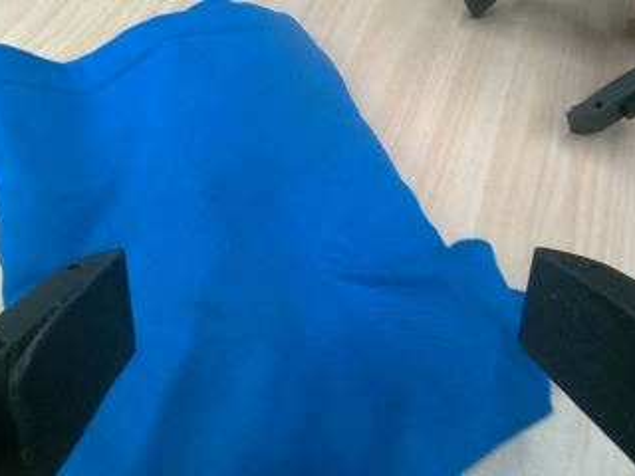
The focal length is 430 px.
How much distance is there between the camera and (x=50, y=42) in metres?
0.21

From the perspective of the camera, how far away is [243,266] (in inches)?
5.56

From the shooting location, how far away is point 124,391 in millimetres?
121

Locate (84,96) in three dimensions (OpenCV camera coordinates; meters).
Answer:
(-0.101, -0.061, 0.177)

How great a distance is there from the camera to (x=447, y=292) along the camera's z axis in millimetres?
139

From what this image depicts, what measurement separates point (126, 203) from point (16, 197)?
37 millimetres

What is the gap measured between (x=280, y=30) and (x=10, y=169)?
0.422 ft

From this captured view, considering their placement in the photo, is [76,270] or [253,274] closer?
[76,270]

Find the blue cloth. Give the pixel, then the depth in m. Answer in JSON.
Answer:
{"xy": [241, 227], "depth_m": 0.148}

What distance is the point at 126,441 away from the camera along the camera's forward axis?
0.11 m

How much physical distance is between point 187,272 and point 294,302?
3.6 centimetres

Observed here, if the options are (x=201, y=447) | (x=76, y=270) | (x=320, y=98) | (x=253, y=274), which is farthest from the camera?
(x=320, y=98)

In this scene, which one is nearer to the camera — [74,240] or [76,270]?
[76,270]

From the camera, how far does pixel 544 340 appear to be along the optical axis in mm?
91

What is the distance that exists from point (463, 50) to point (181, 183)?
0.18 metres

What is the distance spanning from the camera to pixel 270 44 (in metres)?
0.19

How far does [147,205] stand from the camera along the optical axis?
5.97 inches

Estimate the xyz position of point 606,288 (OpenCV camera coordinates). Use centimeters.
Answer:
(4.9, 0.9, 7.7)
